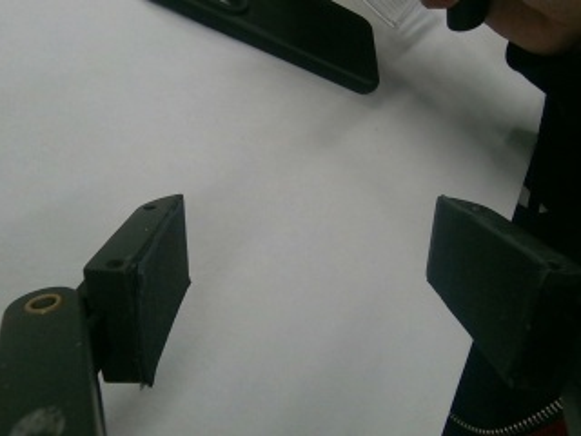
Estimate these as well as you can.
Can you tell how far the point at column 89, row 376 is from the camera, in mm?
About 51mm
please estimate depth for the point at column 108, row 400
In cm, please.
About 12.4cm
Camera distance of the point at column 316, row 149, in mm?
About 225mm
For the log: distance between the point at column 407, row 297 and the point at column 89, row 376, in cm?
About 18.0cm
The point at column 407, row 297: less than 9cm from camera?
Nope
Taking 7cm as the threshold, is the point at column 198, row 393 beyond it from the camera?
Yep
